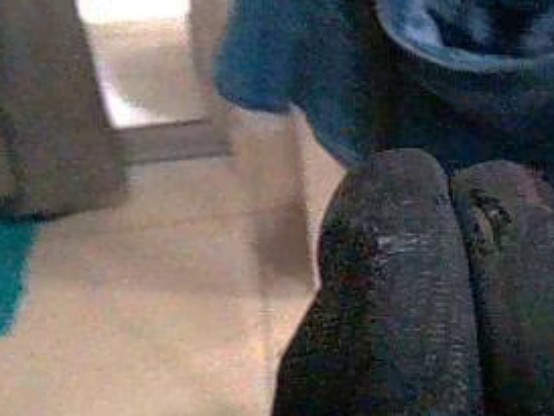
Looking at this photo, is the point at column 461, row 368 farther from the camera than the point at column 516, row 65? Yes or no? Answer: no
Depth order question: does the point at column 463, row 394 come after the point at column 281, row 72 going away from the camera? Yes or no? Answer: no
Camera-to-point at column 305, row 92 range? Answer: roughly 663mm
How far into the scene is the point at column 254, row 45, counting from the camera? Answer: roughly 655mm
Measure the straight-line distance from the point at column 463, row 394 to the point at column 366, row 76. Answer: roughly 543mm
